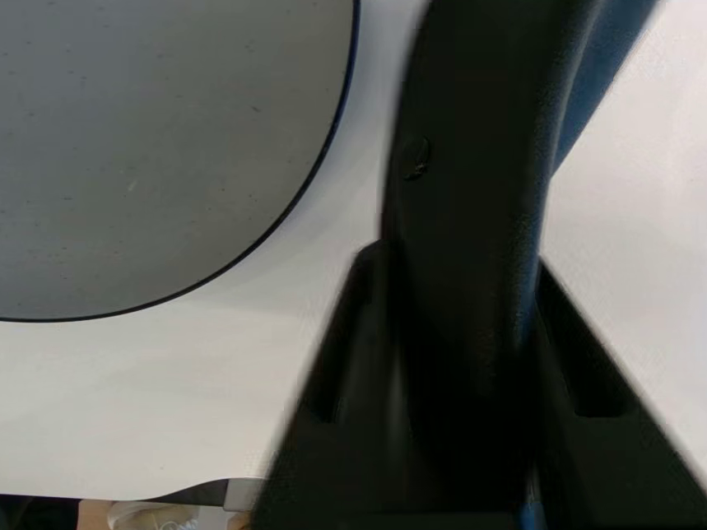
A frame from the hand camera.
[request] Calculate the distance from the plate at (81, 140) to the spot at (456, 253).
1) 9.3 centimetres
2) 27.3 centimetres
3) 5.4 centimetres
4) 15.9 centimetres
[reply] 4
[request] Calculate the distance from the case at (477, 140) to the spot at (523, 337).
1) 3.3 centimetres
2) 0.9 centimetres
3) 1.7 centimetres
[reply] 1
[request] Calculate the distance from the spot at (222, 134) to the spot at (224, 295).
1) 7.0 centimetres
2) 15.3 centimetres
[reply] 1
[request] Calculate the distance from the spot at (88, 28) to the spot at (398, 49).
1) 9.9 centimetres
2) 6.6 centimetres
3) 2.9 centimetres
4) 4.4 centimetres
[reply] 1
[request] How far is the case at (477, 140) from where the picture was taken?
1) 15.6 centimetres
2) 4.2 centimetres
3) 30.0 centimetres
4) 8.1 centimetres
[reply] 4
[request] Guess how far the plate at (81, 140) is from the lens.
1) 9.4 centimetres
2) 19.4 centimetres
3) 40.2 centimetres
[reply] 2
